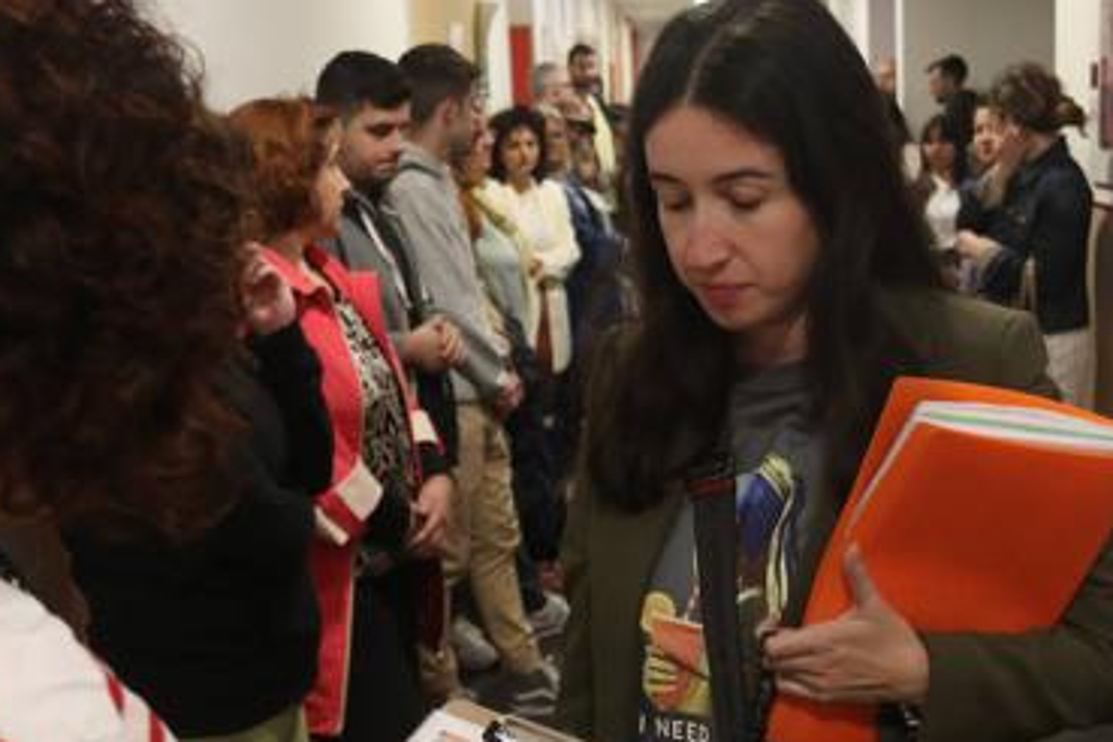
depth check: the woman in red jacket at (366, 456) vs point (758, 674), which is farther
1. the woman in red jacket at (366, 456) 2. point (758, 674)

1. the woman in red jacket at (366, 456)

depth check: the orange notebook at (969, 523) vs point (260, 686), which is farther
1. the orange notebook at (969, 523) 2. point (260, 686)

2. point (260, 686)

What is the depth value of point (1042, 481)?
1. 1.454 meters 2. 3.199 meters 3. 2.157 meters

1. 1.454 meters

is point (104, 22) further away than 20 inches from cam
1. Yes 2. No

1. Yes

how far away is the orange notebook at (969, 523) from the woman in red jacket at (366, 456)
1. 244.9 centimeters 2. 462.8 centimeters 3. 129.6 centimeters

3. 129.6 centimeters

